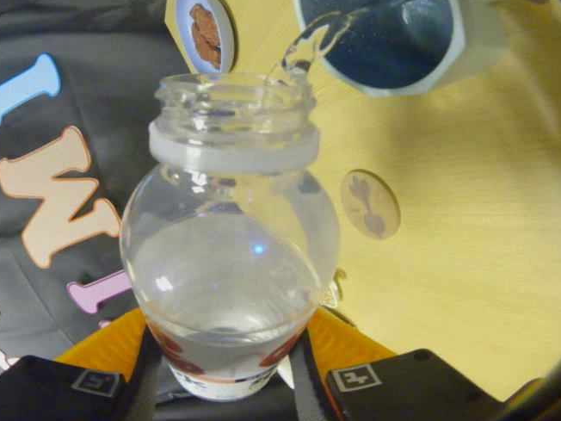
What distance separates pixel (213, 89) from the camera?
approximately 5.7 cm
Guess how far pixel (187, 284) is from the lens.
approximately 6.9 cm
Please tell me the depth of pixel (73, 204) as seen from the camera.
approximately 59.7 cm
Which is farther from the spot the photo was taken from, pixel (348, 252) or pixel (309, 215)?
pixel (348, 252)
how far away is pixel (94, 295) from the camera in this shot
approximately 64.3 cm
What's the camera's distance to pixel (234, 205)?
approximately 6.8 cm
